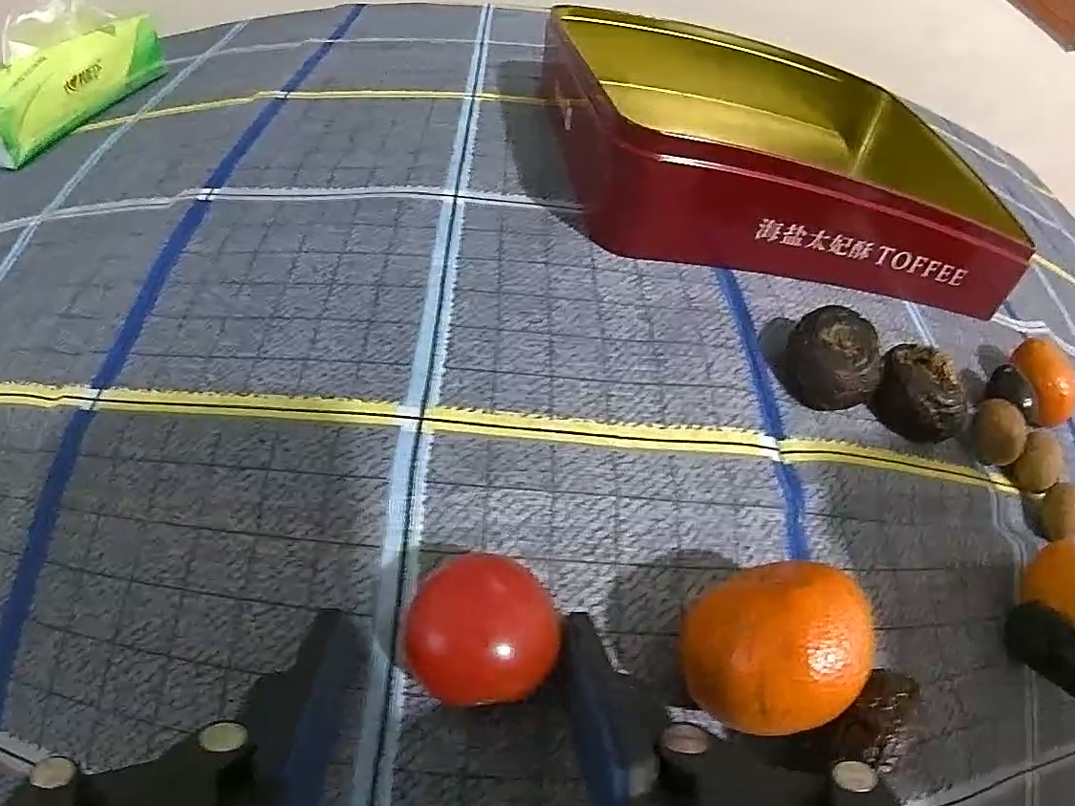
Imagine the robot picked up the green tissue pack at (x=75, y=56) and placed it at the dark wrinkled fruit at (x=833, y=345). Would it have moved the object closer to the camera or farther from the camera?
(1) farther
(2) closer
(2) closer
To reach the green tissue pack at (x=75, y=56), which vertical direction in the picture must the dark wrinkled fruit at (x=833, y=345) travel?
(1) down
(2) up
(2) up
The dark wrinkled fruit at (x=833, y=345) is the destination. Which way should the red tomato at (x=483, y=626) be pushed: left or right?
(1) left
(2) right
(2) right
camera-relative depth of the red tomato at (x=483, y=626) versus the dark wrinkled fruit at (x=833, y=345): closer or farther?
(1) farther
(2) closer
(2) closer
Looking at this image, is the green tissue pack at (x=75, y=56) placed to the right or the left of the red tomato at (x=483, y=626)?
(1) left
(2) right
(1) left
